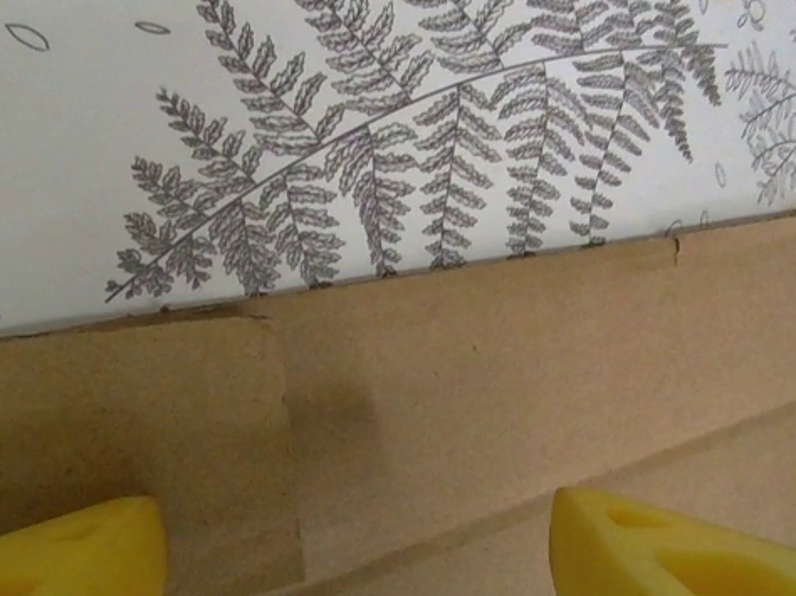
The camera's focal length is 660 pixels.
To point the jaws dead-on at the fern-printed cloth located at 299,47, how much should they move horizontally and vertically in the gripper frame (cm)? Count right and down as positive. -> (-0.9, -5.9)
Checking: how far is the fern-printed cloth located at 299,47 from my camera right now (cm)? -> 11.5
